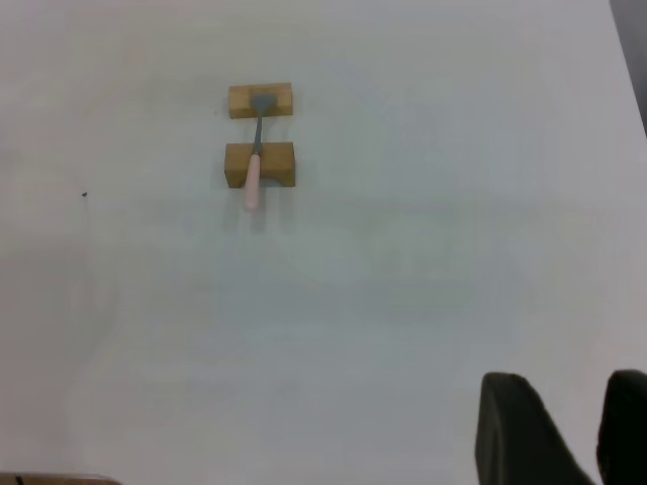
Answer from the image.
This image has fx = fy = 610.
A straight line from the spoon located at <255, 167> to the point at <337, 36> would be 22.1 cm long.
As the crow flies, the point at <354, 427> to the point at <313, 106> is 32.2 cm.
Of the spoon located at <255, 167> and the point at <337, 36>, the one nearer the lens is the spoon located at <255, 167>.
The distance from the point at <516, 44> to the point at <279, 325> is 39.9 cm.
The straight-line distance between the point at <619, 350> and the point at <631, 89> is 28.5 cm.
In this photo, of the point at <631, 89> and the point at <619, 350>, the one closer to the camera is the point at <619, 350>.
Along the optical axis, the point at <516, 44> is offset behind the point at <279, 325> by 14.8 cm.
